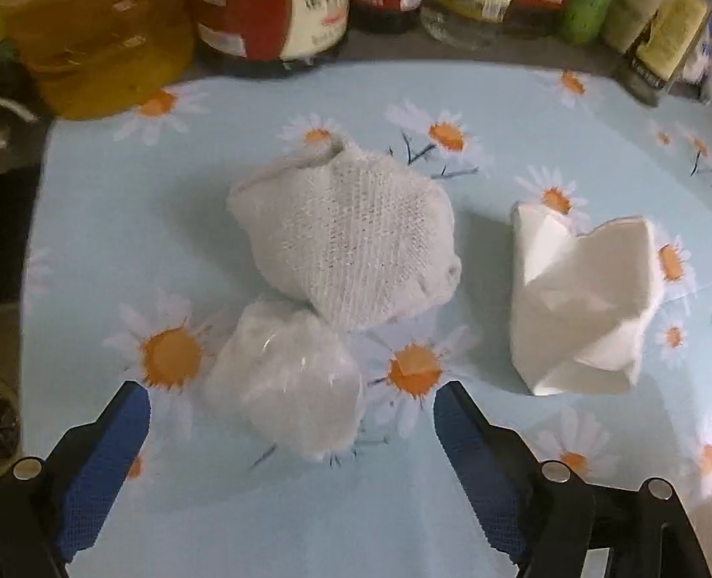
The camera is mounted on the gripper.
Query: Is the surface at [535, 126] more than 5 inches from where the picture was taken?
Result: Yes
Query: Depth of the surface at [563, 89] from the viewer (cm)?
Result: Somewhere near 26.2 centimetres.
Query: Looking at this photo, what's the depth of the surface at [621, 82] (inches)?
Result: Somewhere near 11.2 inches.
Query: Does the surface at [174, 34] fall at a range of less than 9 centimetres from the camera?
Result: No
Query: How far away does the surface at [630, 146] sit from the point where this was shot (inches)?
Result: Looks like 10.0 inches.
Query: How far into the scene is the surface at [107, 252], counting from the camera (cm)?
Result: It's roughly 17.3 centimetres from the lens.
